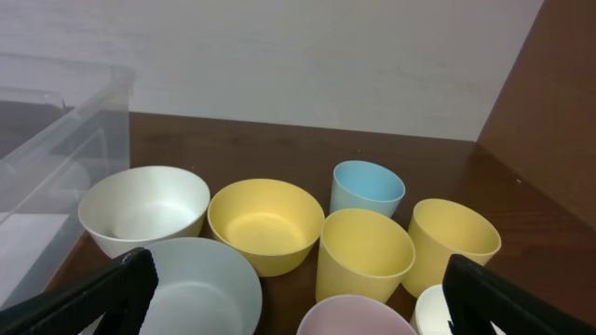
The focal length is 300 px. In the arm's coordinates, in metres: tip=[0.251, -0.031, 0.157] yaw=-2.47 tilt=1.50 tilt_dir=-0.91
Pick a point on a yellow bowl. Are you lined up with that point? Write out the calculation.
Yellow bowl: pixel (265, 215)
Going straight down, the gripper lands: below the image
Gap right in the image: about -0.022 m
Gap up in the image: about 0.226 m
Image right, in the arm's axes = (cos(yaw), sin(yaw)) = (cos(-2.47), sin(-2.47)) = (-0.783, -0.622)
Image up, in the arm's axes = (-sin(yaw), cos(yaw)) = (0.622, -0.783)
Move = gap right * image right + gap up * image up = -0.022 * (-0.783, -0.622) + 0.226 * (0.622, -0.783) = (0.158, -0.163) m
Goal = tip + move = (0.251, -0.031) + (0.158, -0.163) = (0.409, -0.194) m
Distance to move = sqrt(0.158^2 + (-0.163)^2) = 0.227 m
Lined up (within 0.02 m)? 0.227 >= 0.02, so no
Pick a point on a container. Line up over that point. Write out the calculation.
Container: pixel (62, 97)
Going straight down, the gripper lands: below the image
Gap right in the image: about -0.274 m
Gap up in the image: about 0.283 m
Image right, in the arm's axes = (cos(yaw), sin(yaw)) = (cos(-2.47), sin(-2.47)) = (-0.783, -0.622)
Image up, in the arm's axes = (-sin(yaw), cos(yaw)) = (0.622, -0.783)
Move = gap right * image right + gap up * image up = -0.274 * (-0.783, -0.622) + 0.283 * (0.622, -0.783) = (0.391, -0.051) m
Goal = tip + move = (0.251, -0.031) + (0.391, -0.051) = (0.642, -0.082) m
Distance to move = sqrt(0.391^2 + (-0.051)^2) = 0.394 m
Lined up before moving (within 0.02 m)? 0.394 >= 0.02, so no
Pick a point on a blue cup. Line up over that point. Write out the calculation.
Blue cup: pixel (369, 187)
Going straight down, the gripper lands: below the image
Gap right in the image: about 0.096 m
Gap up in the image: about 0.232 m
Image right, in the arm's axes = (cos(yaw), sin(yaw)) = (cos(-2.47), sin(-2.47)) = (-0.783, -0.622)
Image up, in the arm's axes = (-sin(yaw), cos(yaw)) = (0.622, -0.783)
Move = gap right * image right + gap up * image up = 0.096 * (-0.783, -0.622) + 0.232 * (0.622, -0.783) = (0.069, -0.241) m
Goal = tip + move = (0.251, -0.031) + (0.069, -0.241) = (0.320, -0.272) m
Distance to move = sqrt(0.069^2 + (-0.241)^2) = 0.251 m
Lined up before moving (within 0.02 m)? 0.251 >= 0.02, so no
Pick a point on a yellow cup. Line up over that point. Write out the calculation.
Yellow cup: pixel (367, 255)
Going straight down, the gripper lands: below the image
Gap right in the image: about 0.080 m
Gap up in the image: about 0.142 m
Image right, in the arm's axes = (cos(yaw), sin(yaw)) = (cos(-2.47), sin(-2.47)) = (-0.783, -0.622)
Image up, in the arm's axes = (-sin(yaw), cos(yaw)) = (0.622, -0.783)
Move = gap right * image right + gap up * image up = 0.080 * (-0.783, -0.622) + 0.142 * (0.622, -0.783) = (0.026, -0.161) m
Goal = tip + move = (0.251, -0.031) + (0.026, -0.161) = (0.277, -0.192) m
Distance to move = sqrt(0.026^2 + (-0.161)^2) = 0.163 m
Lined up before moving (within 0.02 m)? 0.163 >= 0.02, so no
